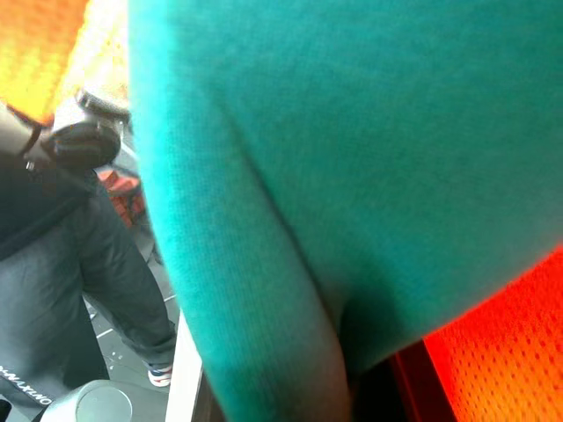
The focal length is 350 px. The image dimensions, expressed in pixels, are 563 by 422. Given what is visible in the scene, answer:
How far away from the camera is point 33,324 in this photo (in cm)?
54.9

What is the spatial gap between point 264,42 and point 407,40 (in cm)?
2.3

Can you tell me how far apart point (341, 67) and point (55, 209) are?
62.4 centimetres

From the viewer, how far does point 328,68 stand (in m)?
0.06

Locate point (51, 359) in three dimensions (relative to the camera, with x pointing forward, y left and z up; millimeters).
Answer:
(581, 382, -252)

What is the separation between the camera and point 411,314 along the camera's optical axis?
2.44 inches

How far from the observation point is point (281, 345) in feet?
0.18

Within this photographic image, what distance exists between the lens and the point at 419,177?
5.9cm

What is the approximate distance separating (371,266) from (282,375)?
0.02 meters

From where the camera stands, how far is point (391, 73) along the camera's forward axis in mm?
56

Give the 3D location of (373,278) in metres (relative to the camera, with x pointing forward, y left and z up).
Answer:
(0.061, -0.017, -0.012)

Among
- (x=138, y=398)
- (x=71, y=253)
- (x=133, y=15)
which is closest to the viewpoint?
(x=133, y=15)

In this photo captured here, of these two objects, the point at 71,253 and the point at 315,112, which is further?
the point at 71,253

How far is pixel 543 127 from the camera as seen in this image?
5.8cm

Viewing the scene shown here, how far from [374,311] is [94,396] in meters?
0.39

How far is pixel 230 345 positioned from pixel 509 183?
5.6 centimetres

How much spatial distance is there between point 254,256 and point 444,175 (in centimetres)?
3.5

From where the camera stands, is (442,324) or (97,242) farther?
(97,242)

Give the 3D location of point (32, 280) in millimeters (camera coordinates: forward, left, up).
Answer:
(536, 382, -108)

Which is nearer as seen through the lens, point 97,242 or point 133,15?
point 133,15

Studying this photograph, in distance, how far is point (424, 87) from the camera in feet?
0.19

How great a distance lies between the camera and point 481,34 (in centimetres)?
5.5

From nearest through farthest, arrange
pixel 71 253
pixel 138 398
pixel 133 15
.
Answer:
pixel 133 15 → pixel 138 398 → pixel 71 253
